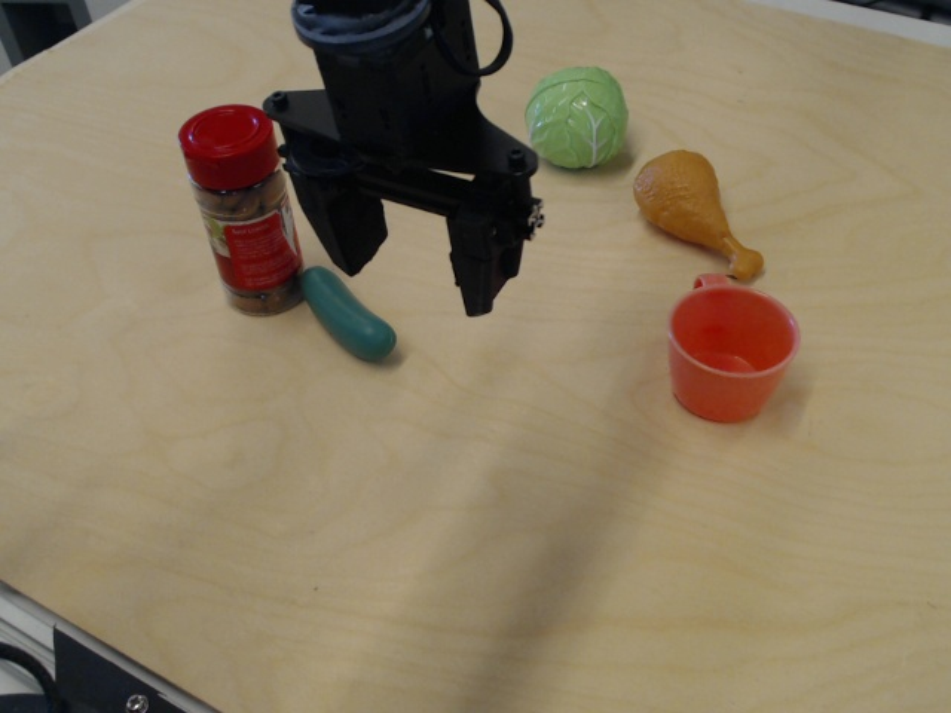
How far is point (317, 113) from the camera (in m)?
0.298
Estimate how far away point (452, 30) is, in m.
0.274
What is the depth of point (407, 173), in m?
0.301
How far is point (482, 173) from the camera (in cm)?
27.1
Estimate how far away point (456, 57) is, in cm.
28.2
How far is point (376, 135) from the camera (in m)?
0.276
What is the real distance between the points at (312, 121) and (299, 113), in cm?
0.7
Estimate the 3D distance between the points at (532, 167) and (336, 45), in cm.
6.6
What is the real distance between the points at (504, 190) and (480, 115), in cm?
2.6
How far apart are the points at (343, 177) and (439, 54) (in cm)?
5.9
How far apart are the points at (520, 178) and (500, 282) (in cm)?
6.3
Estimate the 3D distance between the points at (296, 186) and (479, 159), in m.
0.074
